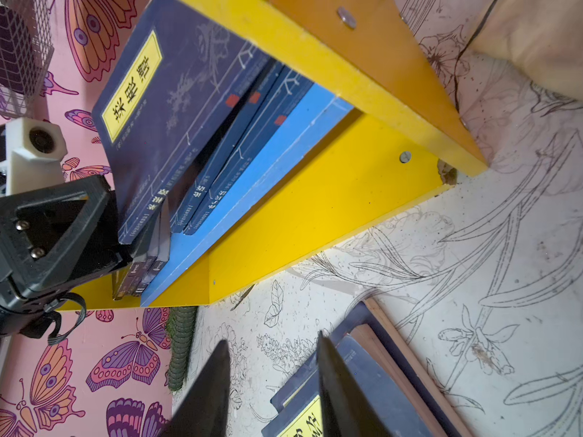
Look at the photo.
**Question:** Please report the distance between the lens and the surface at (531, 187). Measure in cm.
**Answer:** approx. 16.4 cm

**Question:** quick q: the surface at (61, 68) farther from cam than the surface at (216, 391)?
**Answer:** yes

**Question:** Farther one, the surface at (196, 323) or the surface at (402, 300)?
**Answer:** the surface at (196, 323)

